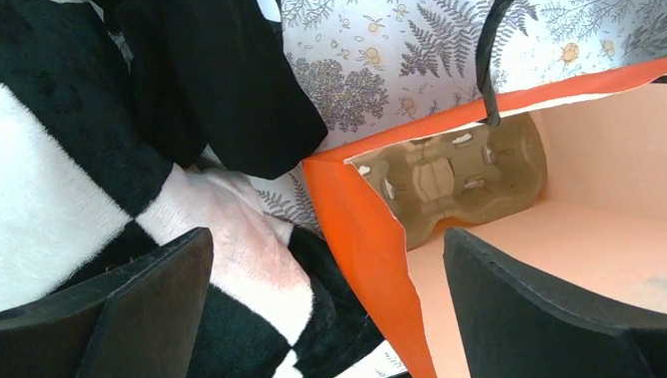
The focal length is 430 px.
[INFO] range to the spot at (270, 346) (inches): 12.0
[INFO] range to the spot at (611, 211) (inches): 13.1
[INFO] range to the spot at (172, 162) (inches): 12.9
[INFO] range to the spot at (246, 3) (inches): 12.4
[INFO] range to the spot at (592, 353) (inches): 2.5
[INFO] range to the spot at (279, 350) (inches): 12.3
